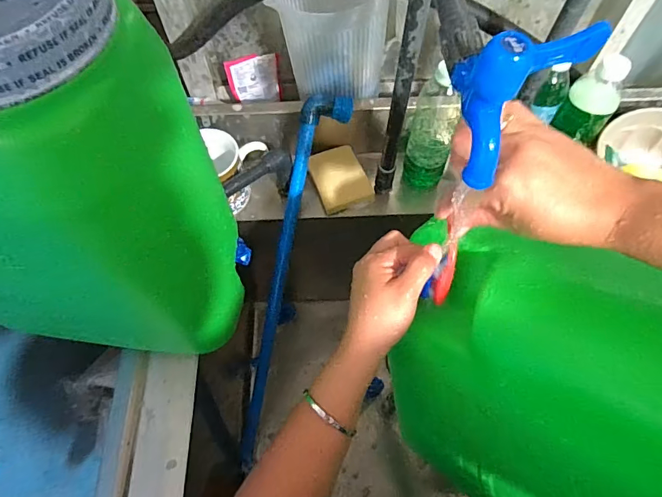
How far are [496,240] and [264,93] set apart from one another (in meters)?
0.491

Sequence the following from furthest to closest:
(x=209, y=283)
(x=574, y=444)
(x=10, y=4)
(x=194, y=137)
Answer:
(x=209, y=283)
(x=194, y=137)
(x=574, y=444)
(x=10, y=4)

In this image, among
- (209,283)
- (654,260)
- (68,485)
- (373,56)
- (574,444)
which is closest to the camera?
(654,260)

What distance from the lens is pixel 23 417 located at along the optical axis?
0.628 meters

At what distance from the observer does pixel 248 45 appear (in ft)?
2.227

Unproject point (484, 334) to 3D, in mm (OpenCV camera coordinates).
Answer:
(120, 68, 337)

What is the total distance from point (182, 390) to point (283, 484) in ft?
0.823

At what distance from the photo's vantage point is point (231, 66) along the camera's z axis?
668mm

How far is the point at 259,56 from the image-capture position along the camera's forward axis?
2.235 feet

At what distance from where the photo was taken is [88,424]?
75.4 cm

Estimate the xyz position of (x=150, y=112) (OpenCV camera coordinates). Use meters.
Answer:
(-0.117, -0.088, 0.278)

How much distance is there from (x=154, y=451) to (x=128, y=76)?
17.11 inches

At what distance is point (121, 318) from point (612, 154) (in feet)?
2.218

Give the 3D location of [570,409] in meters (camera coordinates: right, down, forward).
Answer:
(0.165, 0.111, 0.298)

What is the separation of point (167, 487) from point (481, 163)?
0.484 m

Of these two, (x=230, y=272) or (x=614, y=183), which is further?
(x=230, y=272)

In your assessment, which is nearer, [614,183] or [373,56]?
[614,183]

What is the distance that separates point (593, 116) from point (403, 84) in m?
0.261

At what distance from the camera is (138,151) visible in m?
0.276

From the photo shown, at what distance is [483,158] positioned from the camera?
0.269 meters

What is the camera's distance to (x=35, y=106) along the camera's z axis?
21.1cm

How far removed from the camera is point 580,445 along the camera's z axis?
0.977 feet
